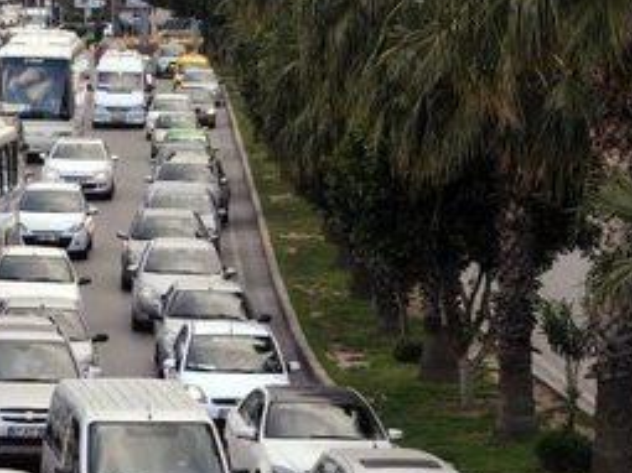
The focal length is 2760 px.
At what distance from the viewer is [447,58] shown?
106 feet

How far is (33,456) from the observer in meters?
32.9

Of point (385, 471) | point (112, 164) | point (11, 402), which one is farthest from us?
point (112, 164)

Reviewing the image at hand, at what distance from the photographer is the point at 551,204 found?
113ft

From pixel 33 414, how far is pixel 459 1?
7.18m

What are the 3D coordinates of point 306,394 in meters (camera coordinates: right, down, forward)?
(-0.11, 1.81, 31.46)

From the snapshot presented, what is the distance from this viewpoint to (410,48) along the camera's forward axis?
34614mm

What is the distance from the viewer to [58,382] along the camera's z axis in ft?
107

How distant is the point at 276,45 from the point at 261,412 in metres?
30.6

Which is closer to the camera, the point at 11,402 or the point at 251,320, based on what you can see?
the point at 11,402

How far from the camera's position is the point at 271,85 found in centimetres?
5953

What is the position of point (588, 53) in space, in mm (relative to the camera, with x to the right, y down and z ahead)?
(2785, -1875, 28444)

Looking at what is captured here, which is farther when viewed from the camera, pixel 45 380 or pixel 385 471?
pixel 45 380

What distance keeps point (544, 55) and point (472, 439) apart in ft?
25.5

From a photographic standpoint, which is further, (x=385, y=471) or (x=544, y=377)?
(x=544, y=377)

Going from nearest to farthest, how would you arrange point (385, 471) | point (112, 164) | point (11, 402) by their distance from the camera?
1. point (385, 471)
2. point (11, 402)
3. point (112, 164)

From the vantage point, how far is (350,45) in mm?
46058

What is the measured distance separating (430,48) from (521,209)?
2308 mm

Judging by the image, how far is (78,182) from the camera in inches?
2612

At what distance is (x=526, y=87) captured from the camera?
3147 cm

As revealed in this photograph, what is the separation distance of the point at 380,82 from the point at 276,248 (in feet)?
72.5

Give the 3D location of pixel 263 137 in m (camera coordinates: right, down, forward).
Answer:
(-1.30, -2.47, 68.79)

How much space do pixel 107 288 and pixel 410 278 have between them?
45.9 feet
